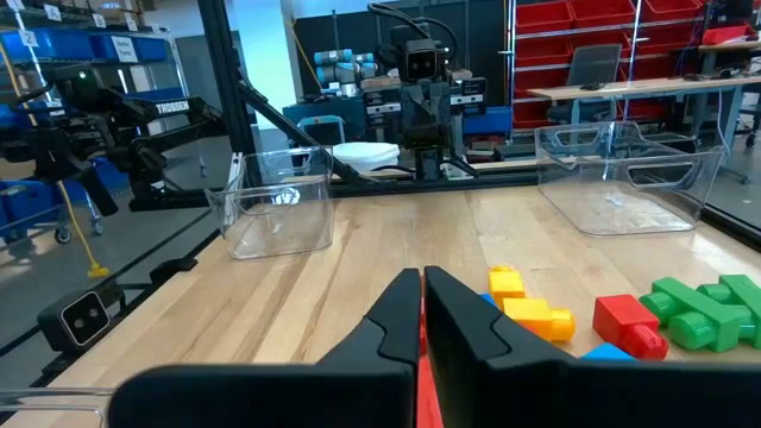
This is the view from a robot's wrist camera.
Suppose this photo were printed on window glass so it reads correctly from indoors. Seen from indoors, is the small yellow block near (505, 283) to the left or right of the long green block near (735, 291)?
Answer:
left
I want to add a text label beside the small yellow block near (505, 283) on its side away from the gripper. Should it go to the right or left of the small yellow block near (505, 283)?
Answer:
right
